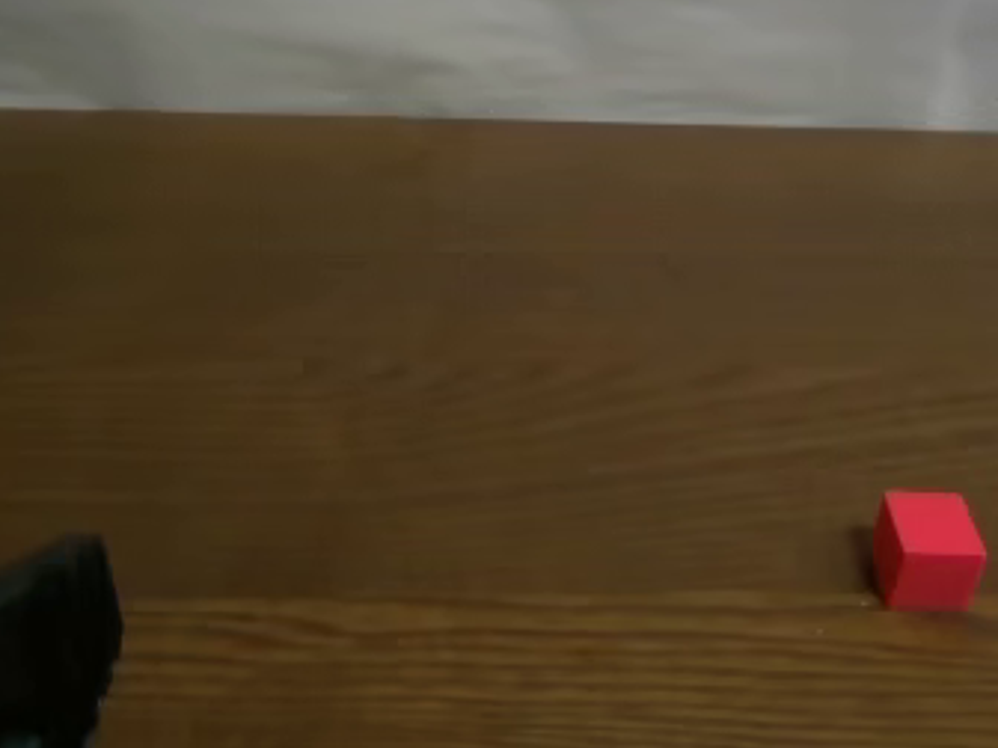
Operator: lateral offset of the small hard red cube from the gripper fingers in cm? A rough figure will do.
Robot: 10 to the right
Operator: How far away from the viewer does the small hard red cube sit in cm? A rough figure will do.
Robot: 30
